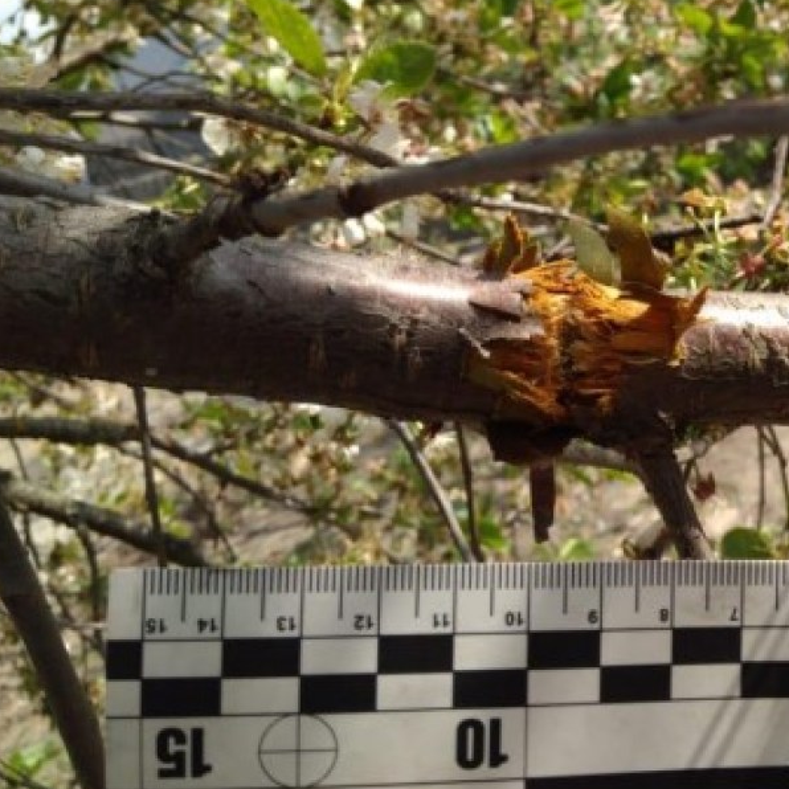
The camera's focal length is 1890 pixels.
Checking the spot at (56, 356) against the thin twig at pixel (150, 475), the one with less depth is the spot at (56, 356).
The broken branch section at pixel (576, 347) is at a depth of 11.1 inches.
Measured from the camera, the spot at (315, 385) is 11.0 inches away.
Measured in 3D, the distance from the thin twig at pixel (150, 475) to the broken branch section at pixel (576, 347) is 3.9 inches.
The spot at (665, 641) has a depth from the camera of 11.9 inches.
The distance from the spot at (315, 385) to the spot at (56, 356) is 1.4 inches.
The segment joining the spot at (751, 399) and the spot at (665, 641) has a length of 1.7 inches.
